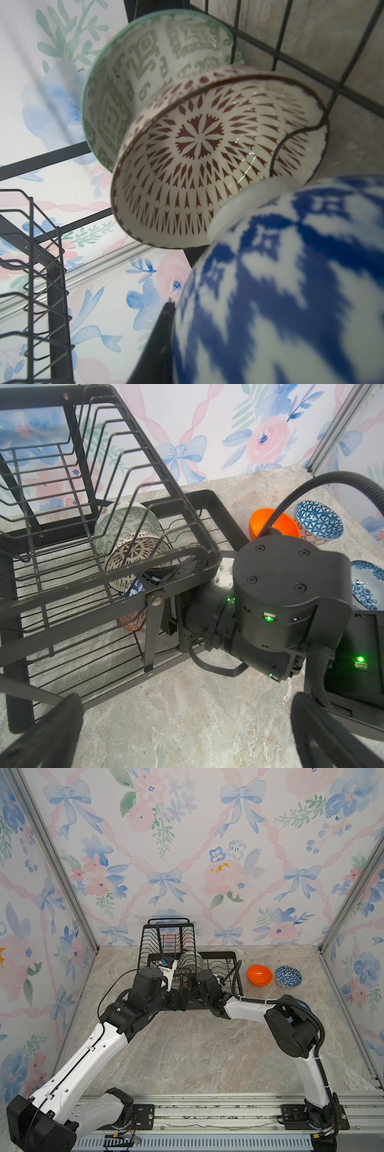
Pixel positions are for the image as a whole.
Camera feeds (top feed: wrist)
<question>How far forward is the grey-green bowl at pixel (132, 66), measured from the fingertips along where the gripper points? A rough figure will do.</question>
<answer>About 3 inches.</answer>
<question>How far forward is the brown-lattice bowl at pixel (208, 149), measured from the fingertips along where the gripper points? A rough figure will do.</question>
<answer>About 3 inches.</answer>
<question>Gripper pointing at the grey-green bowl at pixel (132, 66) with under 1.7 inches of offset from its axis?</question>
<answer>No.</answer>
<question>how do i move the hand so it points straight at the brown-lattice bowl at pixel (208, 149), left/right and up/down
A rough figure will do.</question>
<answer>Right by 1 inch and up by 2 inches.</answer>
